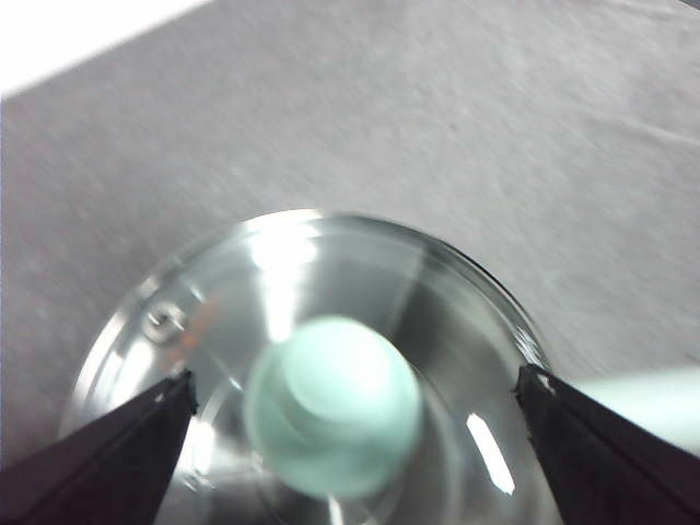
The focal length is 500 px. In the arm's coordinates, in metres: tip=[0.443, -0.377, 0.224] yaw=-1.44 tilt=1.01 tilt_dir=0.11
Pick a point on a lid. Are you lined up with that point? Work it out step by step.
Lid: at (317, 371)
Spot straight below the gripper: (362, 382)
Gap right in the picture ~ -0.011 m
Gap up in the picture ~ 0.002 m
Picture right, in the arm's axes = (cos(yaw), sin(yaw)) = (cos(-1.44), sin(-1.44)) = (0.130, -0.991)
Picture up, in the arm's axes = (-sin(yaw), cos(yaw)) = (0.991, 0.130)
Move = gap right * picture right + gap up * picture up = -0.011 * (0.130, -0.991) + 0.002 * (0.991, 0.130) = (0.001, 0.011) m
New position = tip + move = (0.443, -0.377) + (0.001, 0.011) = (0.444, -0.366) m
Distance to move = sqrt(0.001**2 + 0.011**2) = 0.011 m
Lined up (within 0.02 m)? 0.011 < 0.02, so yes
